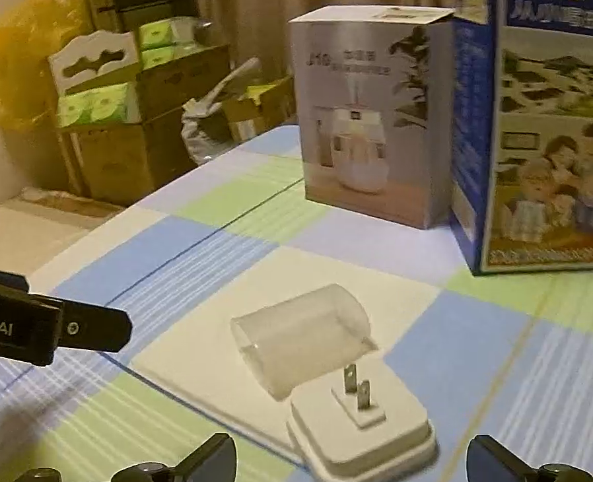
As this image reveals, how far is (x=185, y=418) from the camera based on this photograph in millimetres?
263

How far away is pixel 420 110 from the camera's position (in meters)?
0.37

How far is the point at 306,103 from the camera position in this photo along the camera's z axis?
442 mm

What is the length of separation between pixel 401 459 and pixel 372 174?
272 millimetres

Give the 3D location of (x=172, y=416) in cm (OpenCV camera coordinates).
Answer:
(-7.4, 9.8, 26.6)

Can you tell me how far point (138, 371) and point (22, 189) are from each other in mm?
1530

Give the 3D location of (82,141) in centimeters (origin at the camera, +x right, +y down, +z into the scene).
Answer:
(-57.4, -28.2, 122.6)

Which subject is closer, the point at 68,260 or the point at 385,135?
the point at 385,135

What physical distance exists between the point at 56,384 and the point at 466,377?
0.27m

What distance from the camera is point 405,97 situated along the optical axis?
1.235ft

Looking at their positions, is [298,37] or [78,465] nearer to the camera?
[78,465]

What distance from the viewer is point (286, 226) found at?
1.463 feet

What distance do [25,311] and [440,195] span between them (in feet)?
1.14

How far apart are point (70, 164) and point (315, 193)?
1.12 m

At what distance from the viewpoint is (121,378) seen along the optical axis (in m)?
0.30

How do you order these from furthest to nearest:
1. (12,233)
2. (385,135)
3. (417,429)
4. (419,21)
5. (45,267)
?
(12,233) → (45,267) → (385,135) → (419,21) → (417,429)

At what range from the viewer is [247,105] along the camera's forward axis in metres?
1.09

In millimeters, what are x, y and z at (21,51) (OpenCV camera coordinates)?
(-833, -603, 1252)

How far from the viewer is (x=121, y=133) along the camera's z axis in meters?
1.14

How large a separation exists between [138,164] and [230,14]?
0.90m

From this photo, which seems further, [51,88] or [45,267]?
[51,88]

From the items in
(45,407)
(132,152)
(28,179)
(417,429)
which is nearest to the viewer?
(417,429)

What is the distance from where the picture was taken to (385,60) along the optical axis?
1.217 feet
